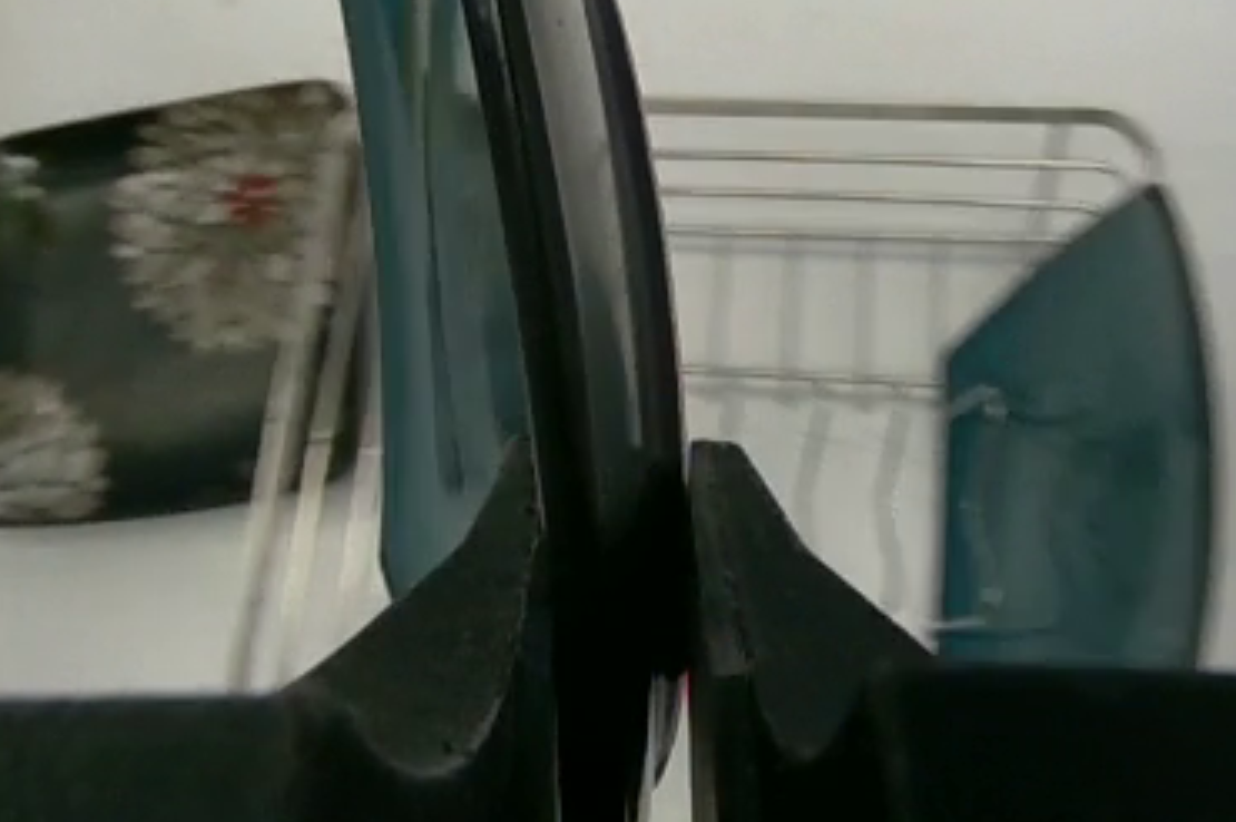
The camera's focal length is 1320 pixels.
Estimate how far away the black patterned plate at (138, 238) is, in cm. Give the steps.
True size: about 19.2 cm
Edge pixels: (136, 514), (169, 108)
Size in the image = sqrt((169 - 136)^2 + (514 - 108)^2) = 407 px
Distance = focal length * true size / size in the image = 1320 * 19.2 / 407 = 62.3 cm
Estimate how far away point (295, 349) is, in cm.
57.4
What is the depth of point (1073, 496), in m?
0.40
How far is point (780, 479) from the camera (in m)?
0.54
